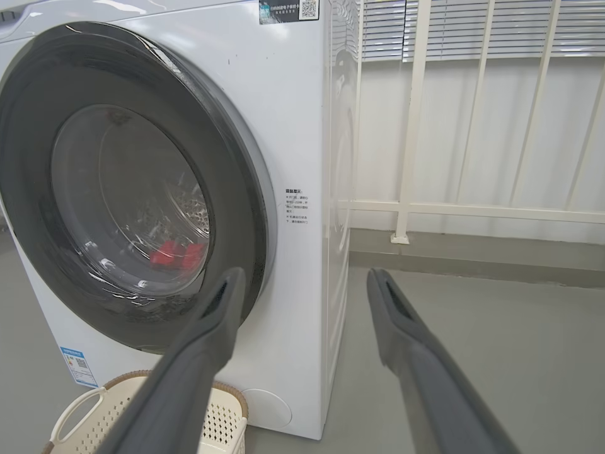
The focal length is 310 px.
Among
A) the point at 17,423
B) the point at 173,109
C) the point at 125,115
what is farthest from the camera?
the point at 17,423

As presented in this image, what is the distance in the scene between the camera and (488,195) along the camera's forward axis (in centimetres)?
128.3

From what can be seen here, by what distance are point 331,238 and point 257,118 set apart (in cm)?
20.6

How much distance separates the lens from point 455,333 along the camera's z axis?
881 mm

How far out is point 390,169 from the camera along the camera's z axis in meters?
1.334

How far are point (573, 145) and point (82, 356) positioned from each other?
5.532 ft

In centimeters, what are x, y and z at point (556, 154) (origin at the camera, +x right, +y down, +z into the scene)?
(96.0, -27.6, 118.1)

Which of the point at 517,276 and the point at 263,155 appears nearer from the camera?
the point at 263,155

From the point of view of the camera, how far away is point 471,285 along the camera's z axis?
113.9 centimetres

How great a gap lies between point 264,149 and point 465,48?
1.124m

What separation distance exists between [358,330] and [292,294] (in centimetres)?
52.9

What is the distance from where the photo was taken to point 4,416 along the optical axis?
2.042 feet

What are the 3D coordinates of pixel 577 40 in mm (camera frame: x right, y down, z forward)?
(934, -637, 1061)

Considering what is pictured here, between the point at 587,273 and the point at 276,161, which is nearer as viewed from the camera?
the point at 276,161

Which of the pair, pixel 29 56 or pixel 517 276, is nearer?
pixel 29 56

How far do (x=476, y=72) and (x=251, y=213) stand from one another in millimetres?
1209

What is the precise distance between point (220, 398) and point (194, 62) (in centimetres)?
53.8

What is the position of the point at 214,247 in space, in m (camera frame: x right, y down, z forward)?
(-0.124, 0.030, 0.428)

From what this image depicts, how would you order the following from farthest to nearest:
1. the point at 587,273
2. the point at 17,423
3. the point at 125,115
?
the point at 587,273 > the point at 17,423 > the point at 125,115

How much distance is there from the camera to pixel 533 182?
1228 millimetres

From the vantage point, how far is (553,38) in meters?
1.062

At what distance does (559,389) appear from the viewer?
67.4 cm

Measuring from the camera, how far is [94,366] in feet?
2.077
